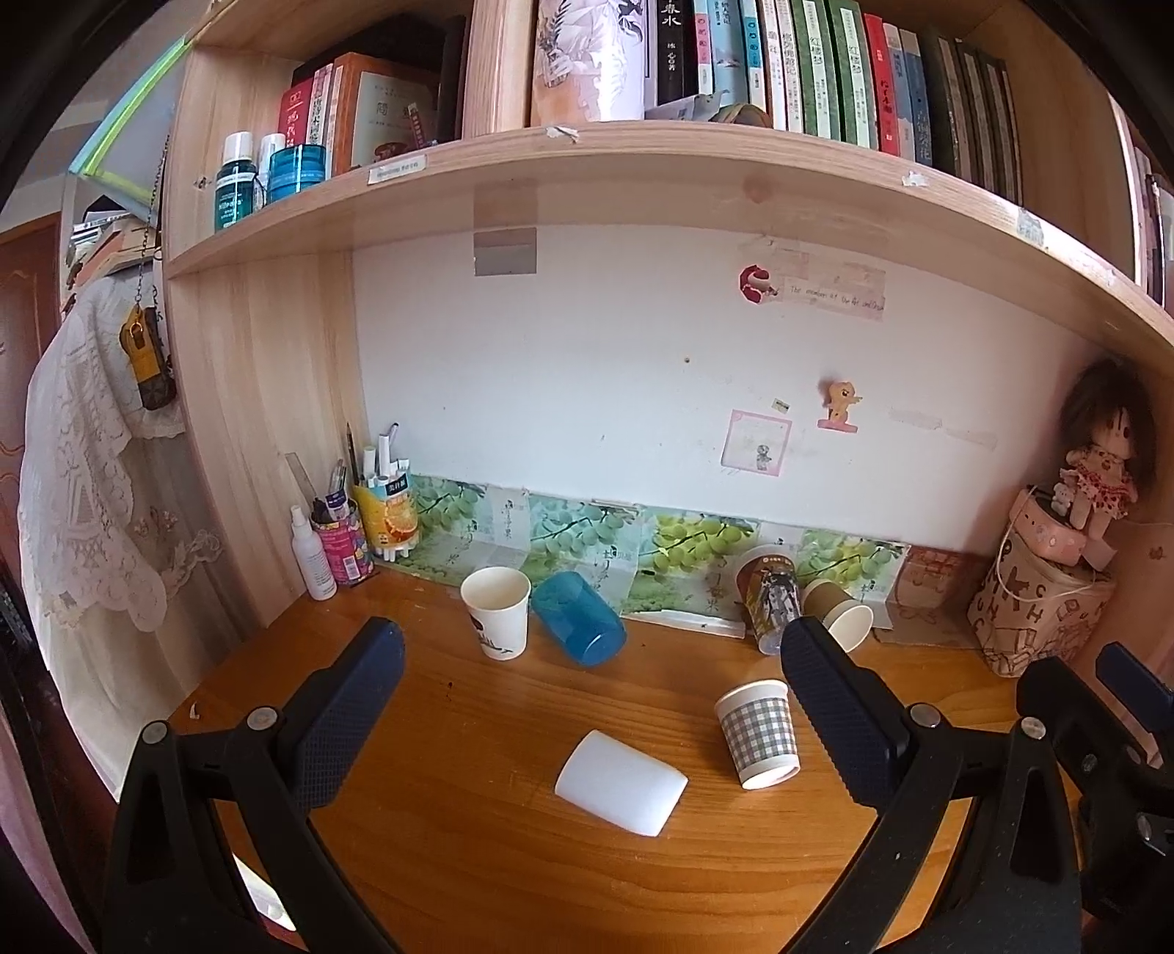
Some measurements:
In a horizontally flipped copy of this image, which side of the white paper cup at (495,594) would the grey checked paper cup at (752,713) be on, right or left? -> left
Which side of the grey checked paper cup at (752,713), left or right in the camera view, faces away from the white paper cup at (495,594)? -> right
